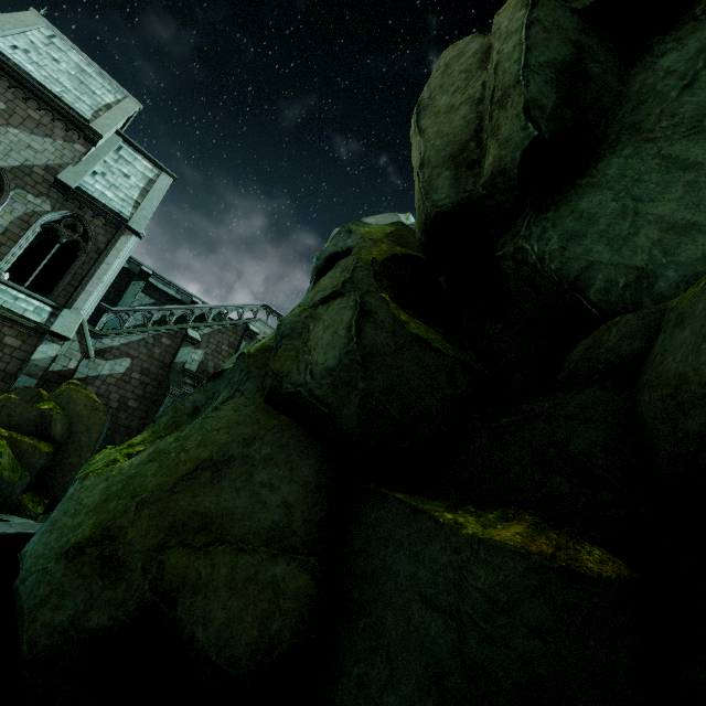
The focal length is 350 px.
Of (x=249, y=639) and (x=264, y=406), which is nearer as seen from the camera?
(x=249, y=639)

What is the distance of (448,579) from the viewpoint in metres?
2.90

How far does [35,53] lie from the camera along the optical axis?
55.2ft

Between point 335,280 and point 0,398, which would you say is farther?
point 0,398

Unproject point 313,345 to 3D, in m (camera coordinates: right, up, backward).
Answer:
(-0.63, 0.12, -5.66)

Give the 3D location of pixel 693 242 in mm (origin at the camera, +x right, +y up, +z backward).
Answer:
(3547, 1156, -3680)

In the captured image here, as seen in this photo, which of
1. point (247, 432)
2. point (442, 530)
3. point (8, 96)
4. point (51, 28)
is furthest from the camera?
point (51, 28)

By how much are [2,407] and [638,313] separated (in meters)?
15.4

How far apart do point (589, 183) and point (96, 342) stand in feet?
64.9

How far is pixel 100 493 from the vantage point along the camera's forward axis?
15.3ft

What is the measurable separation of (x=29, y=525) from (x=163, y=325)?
15047 millimetres

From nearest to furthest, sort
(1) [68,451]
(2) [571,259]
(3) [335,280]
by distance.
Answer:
1. (2) [571,259]
2. (3) [335,280]
3. (1) [68,451]

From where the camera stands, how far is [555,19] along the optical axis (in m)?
5.65

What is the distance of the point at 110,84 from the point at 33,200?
388 inches

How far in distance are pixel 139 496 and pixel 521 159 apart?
6.69 metres

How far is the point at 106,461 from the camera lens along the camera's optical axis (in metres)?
5.56

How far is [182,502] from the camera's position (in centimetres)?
450

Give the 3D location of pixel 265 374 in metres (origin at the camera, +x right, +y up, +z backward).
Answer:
(-1.51, -0.37, -6.07)

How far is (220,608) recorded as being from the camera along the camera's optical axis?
366cm

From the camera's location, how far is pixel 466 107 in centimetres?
659

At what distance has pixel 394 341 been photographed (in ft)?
16.7

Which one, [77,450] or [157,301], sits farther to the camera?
[157,301]

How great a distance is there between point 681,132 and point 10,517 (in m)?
15.3
